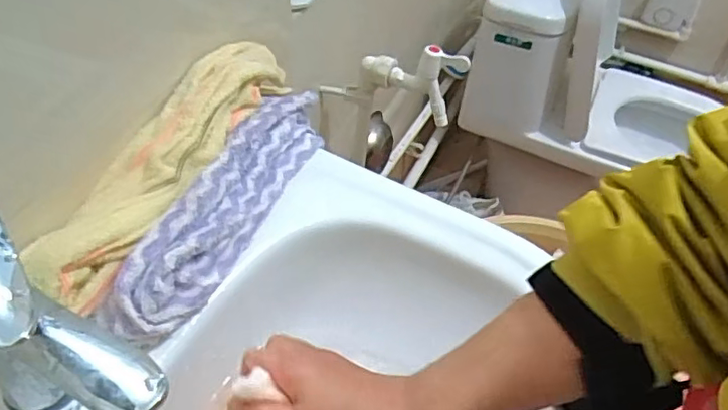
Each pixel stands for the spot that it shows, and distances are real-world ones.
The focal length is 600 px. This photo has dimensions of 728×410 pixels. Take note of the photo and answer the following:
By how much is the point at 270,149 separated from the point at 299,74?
998 millimetres

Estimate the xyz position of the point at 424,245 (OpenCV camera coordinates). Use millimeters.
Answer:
(53, 36, 523)

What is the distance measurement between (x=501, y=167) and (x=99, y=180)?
4.629 ft

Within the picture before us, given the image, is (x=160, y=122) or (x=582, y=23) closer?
(x=160, y=122)

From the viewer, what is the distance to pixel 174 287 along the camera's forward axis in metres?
0.419

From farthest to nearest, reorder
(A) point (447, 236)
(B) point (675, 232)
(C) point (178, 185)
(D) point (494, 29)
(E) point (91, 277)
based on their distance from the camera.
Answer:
(D) point (494, 29) > (A) point (447, 236) > (C) point (178, 185) > (E) point (91, 277) > (B) point (675, 232)

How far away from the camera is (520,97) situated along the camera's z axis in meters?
1.224

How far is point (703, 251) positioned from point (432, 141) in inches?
43.84

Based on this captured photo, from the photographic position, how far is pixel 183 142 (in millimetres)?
470

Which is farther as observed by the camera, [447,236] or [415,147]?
[415,147]

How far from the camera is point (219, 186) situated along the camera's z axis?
46.5cm

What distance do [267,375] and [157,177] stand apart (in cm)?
18.5

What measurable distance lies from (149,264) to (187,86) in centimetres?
17.1

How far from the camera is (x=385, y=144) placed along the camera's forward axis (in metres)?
1.092

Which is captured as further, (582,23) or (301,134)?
(582,23)

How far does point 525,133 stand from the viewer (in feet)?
4.183

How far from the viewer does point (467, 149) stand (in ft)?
5.535

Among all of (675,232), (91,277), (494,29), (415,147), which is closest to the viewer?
(675,232)

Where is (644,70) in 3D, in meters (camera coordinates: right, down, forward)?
(0.789, -0.378, 1.684)

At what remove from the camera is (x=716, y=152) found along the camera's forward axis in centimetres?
29.0

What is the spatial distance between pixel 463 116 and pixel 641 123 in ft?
1.459

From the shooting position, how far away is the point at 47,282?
389 millimetres

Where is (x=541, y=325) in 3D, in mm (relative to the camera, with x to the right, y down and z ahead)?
(96, 65, 322)
